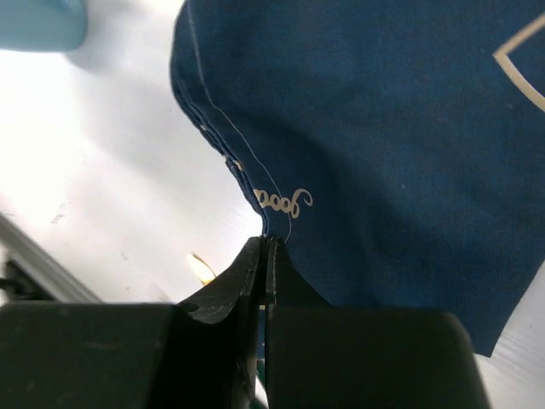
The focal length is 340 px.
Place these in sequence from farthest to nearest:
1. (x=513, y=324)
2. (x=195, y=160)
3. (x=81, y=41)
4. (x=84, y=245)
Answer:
(x=84, y=245) → (x=81, y=41) → (x=195, y=160) → (x=513, y=324)

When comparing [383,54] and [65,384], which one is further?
[383,54]

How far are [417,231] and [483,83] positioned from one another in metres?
0.10

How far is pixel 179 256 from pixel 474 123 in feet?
0.91

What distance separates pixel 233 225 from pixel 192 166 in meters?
0.07

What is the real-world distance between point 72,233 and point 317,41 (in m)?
0.38

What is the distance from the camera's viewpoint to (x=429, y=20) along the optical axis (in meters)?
0.19

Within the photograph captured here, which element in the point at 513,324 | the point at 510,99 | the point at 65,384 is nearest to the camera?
the point at 65,384

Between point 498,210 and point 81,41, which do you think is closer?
point 498,210

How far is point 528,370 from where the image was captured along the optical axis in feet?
0.69

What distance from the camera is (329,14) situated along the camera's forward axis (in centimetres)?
21.7

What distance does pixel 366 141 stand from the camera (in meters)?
0.23

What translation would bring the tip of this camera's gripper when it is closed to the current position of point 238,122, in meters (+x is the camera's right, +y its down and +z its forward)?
(-0.023, -0.074, 0.081)

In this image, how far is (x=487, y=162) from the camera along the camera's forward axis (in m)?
0.20

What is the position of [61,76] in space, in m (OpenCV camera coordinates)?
(-0.243, -0.140, 0.368)

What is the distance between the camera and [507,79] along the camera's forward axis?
18.4 cm

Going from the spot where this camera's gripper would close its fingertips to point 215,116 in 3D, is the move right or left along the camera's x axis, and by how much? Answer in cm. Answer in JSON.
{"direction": "left", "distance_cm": 3.7}

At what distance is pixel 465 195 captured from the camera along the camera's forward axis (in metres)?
0.20

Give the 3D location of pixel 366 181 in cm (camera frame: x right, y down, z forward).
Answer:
(5.9, -1.4, 22.8)

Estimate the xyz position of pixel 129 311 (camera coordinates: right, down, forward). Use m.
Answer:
(-0.015, 0.011, 0.033)

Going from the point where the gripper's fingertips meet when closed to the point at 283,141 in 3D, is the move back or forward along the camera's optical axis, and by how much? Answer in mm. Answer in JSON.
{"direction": "forward", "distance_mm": 83}

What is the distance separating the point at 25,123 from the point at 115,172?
174mm

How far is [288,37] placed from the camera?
22.9 centimetres

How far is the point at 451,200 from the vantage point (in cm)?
20.7

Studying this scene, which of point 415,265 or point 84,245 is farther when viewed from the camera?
point 84,245

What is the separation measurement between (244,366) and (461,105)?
196mm

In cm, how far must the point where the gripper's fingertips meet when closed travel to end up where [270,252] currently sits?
2.7
